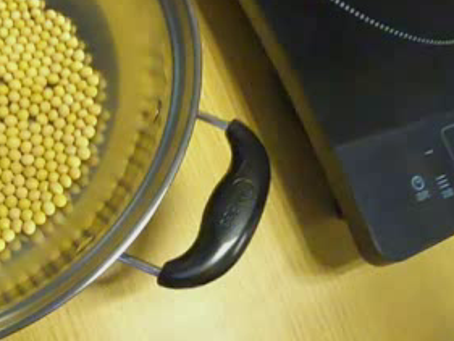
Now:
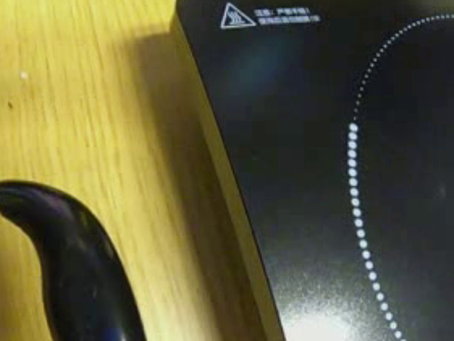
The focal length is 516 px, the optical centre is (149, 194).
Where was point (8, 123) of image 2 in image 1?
out of view
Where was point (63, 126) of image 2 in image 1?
out of view
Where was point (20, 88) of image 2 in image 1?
out of view
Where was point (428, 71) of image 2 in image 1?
out of view
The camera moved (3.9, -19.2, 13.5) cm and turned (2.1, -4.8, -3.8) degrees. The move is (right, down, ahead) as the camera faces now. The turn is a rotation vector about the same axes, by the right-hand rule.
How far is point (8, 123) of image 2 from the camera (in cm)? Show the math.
In image 1: out of view, so can't triangulate
Depth by eye ≈ 21.2 cm
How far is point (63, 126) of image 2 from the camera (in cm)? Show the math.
In image 1: out of view, so can't triangulate
Depth by eye ≈ 21.4 cm
